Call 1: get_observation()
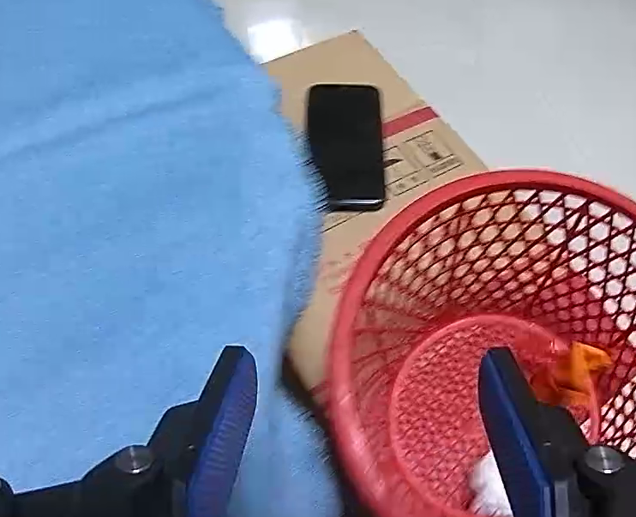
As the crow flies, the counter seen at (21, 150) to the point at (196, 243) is 5.0 inches.
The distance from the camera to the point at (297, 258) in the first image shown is 9.2 inches.
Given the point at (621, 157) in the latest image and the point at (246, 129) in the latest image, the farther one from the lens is the point at (621, 157) in the latest image.
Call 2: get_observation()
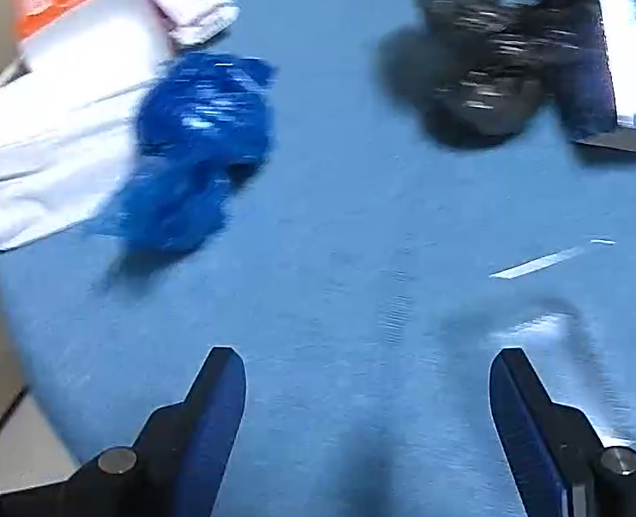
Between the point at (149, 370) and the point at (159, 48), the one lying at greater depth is the point at (159, 48).
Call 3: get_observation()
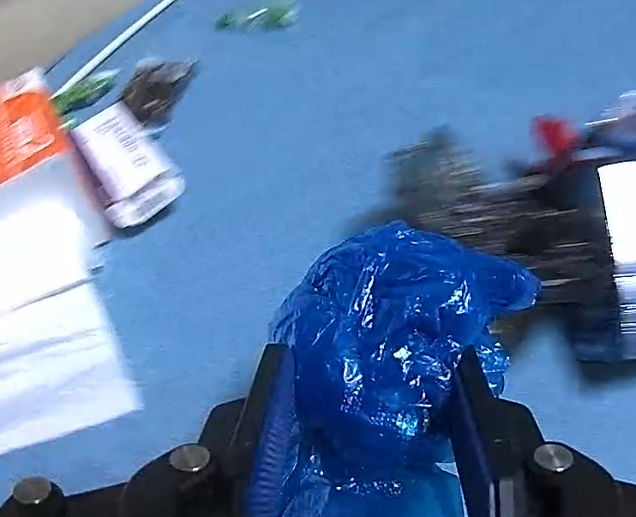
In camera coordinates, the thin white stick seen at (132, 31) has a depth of 18.7 inches.
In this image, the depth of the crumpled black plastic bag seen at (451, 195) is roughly 8.4 inches.
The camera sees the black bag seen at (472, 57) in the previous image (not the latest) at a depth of 8.9 inches.
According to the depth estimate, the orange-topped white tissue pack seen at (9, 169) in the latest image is 9.3 inches from the camera.
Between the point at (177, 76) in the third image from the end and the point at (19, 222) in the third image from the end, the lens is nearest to the point at (19, 222) in the third image from the end.
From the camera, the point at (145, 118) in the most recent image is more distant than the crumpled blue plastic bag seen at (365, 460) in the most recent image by 9.9 inches.
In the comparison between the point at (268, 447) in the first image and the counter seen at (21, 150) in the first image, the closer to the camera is the point at (268, 447) in the first image.
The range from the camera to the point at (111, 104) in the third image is 15.2 inches.
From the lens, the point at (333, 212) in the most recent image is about 11.7 inches away.
